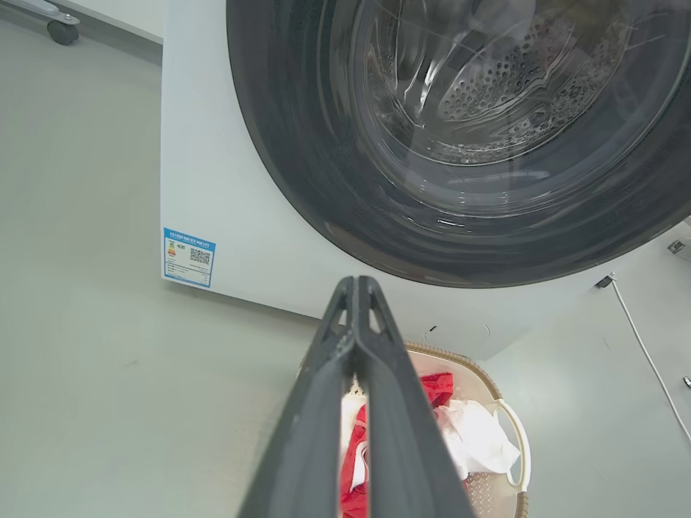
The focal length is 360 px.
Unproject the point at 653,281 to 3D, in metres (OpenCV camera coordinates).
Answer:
(1.277, 0.090, 1.422)

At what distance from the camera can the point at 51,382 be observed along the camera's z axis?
1.381 feet

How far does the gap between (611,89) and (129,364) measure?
645 millimetres

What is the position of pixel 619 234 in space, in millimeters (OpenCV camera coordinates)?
(317, -29, 403)

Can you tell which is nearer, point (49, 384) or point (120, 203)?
point (49, 384)

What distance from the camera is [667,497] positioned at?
2.377 feet

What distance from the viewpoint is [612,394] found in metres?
0.86

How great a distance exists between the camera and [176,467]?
0.41m

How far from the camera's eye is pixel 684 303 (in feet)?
4.67

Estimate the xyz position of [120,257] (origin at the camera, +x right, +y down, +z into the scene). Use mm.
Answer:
(-345, -2, 555)

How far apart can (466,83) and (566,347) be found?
80.6cm

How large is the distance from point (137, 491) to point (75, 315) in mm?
246

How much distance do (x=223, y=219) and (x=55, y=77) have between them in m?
0.58

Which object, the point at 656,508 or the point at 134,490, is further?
the point at 656,508

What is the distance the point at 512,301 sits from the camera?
0.56m

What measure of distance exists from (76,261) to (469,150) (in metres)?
0.56

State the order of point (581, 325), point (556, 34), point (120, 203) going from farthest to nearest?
point (581, 325)
point (120, 203)
point (556, 34)

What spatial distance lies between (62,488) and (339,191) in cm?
43.7

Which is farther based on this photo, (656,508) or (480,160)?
(656,508)

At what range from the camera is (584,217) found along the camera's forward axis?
40.2 cm

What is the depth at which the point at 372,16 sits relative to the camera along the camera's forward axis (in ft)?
1.06

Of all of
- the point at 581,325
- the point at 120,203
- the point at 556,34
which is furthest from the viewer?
the point at 581,325

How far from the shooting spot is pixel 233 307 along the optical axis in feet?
1.94
